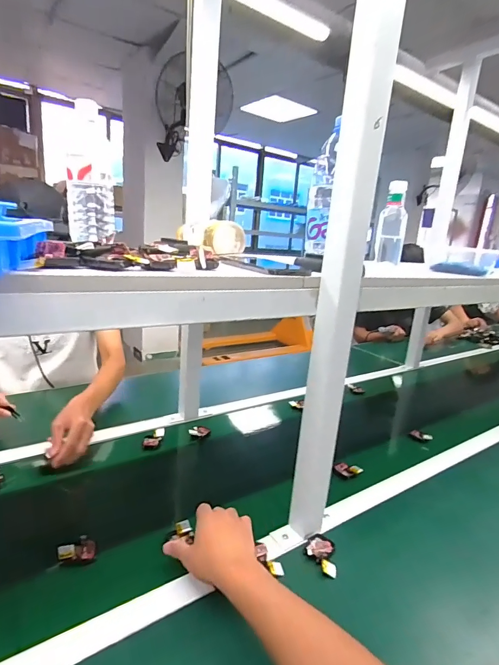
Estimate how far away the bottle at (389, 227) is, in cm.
94.9
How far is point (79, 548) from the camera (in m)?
0.539
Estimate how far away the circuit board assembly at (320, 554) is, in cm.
57.8
